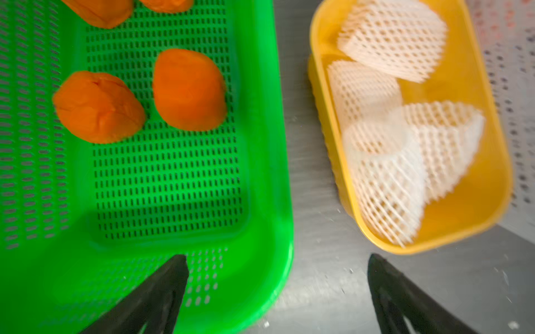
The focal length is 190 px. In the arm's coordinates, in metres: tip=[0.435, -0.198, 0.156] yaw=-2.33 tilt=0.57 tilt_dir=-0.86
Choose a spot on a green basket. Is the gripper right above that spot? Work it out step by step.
Green basket: pixel (272, 144)
Spot straight below the gripper: (268, 238)
Offset right in the image ≈ 0.002 m
Offset up in the image ≈ 0.064 m
Image right, in the arm's axes = (cos(yaw), sin(yaw)) = (cos(-2.33), sin(-2.33)) = (-0.688, -0.725)
Image up, in the arm's axes = (-sin(yaw), cos(yaw)) = (0.725, -0.688)
Move = offset right * image right + offset up * image up = 0.002 * (-0.688, -0.725) + 0.064 * (0.725, -0.688) = (0.045, -0.045) m
Target = tip + move = (0.435, -0.198) + (0.045, -0.045) = (0.480, -0.243) m
Length of the move = sqrt(0.045^2 + (-0.045)^2) = 0.064 m
Lined up (within 0.02 m)? 0.064 >= 0.02, so no
